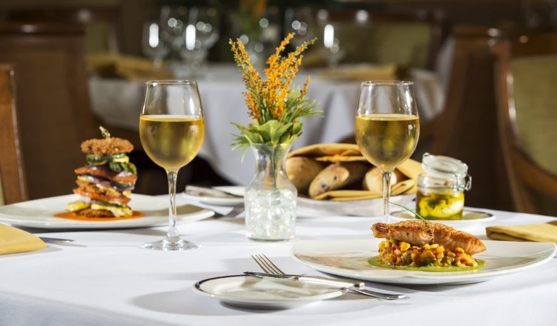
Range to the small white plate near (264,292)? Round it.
1.3 metres
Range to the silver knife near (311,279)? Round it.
1.3 metres
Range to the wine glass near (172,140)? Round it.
1.6 metres
